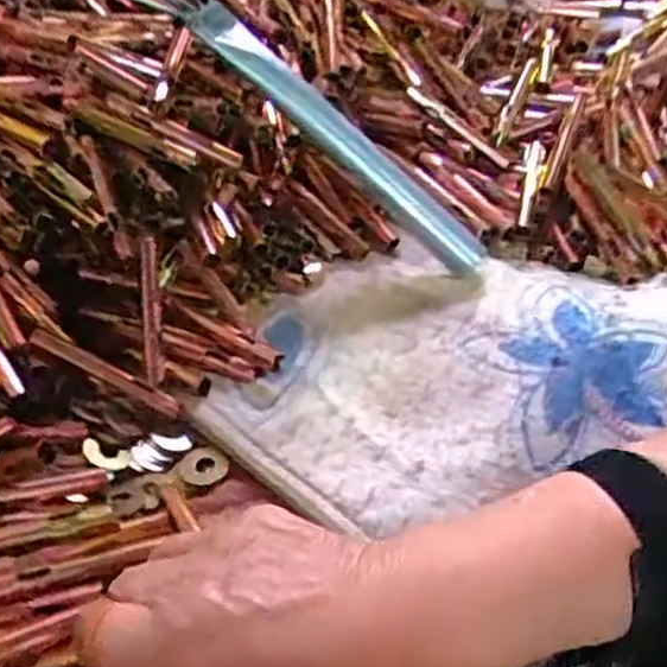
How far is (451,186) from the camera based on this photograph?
55.0 centimetres

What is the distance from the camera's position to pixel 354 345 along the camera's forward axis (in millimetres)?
470

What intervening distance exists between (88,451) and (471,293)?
0.763 feet

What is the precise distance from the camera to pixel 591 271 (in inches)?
20.68

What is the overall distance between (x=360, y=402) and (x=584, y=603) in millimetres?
180

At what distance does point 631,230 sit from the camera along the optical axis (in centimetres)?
52.6

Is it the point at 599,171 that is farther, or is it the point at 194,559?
the point at 599,171

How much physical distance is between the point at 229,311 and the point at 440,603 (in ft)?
0.75

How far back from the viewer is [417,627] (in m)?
0.28

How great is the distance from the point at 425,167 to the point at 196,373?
21.2 cm

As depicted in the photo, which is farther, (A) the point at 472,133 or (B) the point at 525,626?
(A) the point at 472,133

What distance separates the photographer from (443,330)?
47.5 cm

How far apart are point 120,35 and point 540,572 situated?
0.40 meters

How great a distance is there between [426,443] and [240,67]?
0.24 meters

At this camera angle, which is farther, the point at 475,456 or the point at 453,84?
the point at 453,84

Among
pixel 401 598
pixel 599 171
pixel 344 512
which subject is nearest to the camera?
pixel 401 598

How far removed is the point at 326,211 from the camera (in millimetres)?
533

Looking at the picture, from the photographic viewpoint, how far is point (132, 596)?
0.30 m

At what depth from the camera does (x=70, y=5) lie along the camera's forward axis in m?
0.53

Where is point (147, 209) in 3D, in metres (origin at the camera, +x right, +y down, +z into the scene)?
(-0.106, -0.071, 0.485)

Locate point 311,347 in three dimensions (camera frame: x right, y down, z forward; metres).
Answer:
(-0.012, 0.008, 0.475)

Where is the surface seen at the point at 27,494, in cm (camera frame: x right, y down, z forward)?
(-14.3, 7.5, 39.6)

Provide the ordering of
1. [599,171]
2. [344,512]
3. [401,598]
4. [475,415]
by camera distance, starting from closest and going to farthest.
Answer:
1. [401,598]
2. [344,512]
3. [475,415]
4. [599,171]
